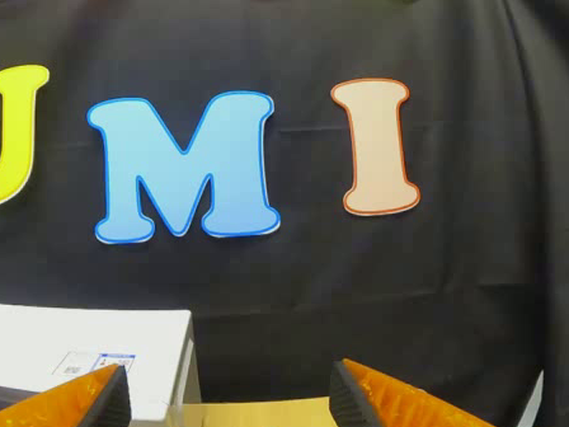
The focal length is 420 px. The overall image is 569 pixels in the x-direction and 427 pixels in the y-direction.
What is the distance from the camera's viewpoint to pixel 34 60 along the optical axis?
2.004 ft

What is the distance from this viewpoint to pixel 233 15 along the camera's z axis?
0.68 m

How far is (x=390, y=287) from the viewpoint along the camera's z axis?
29.59 inches

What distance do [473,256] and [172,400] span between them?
2.142 ft

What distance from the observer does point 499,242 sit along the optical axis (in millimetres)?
752

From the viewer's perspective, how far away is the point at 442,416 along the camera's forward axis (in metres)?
0.10

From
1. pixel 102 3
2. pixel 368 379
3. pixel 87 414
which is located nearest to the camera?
pixel 87 414

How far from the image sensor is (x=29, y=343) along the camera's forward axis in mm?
411

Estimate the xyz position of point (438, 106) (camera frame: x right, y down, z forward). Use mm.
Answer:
(319, -241, 759)

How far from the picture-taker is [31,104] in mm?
616

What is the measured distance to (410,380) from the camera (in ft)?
2.52

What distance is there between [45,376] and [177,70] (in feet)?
1.94

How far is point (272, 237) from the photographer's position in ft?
2.33

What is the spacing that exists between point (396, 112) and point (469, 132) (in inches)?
6.46

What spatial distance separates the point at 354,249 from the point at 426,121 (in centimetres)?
31.8

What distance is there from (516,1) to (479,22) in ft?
0.41

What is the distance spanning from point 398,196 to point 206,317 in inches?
17.05

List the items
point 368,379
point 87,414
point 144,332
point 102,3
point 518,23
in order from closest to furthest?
point 87,414 < point 368,379 < point 144,332 < point 102,3 < point 518,23

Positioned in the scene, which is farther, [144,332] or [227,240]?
[227,240]

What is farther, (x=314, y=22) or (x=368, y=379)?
(x=314, y=22)

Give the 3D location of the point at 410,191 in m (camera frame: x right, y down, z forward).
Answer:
(0.243, -0.046, 0.752)

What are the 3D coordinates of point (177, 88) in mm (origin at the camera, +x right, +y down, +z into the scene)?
(-186, -251, 668)
